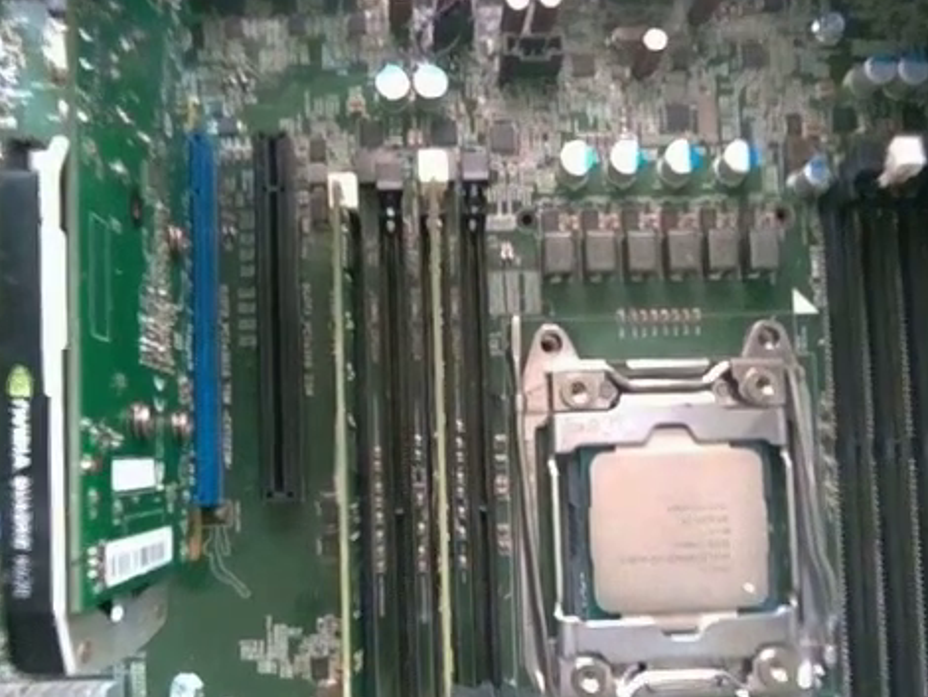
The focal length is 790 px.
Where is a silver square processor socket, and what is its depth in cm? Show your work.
Position in the image: (680, 522)
Edge pixels: (679, 431), (679, 613)
Size in pixels = 613 − 431 = 182 px
Real size ≈ 4.4 cm
Distance from the camera = focal length × real size / size in pixels = 790 × 4.4 / 182 = 19.1 cm
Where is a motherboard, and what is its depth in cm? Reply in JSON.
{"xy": [447, 322], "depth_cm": 19.5}
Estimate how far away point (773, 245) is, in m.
0.194
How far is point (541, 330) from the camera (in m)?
0.197
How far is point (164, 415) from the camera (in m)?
0.162
